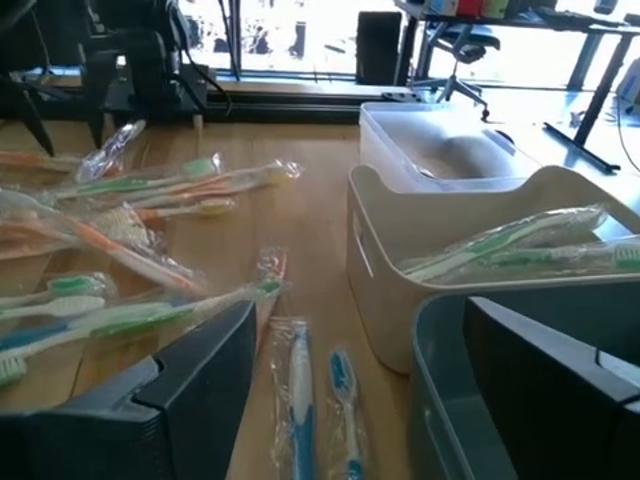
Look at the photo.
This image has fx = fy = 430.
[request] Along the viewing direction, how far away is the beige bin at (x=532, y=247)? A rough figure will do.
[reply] 0.30 meters
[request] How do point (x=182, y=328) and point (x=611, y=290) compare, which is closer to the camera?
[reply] Point (x=611, y=290)
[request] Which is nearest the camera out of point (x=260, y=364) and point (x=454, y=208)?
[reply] Point (x=260, y=364)
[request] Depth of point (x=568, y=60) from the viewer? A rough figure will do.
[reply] 3.49 meters
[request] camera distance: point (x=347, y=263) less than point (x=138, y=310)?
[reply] No
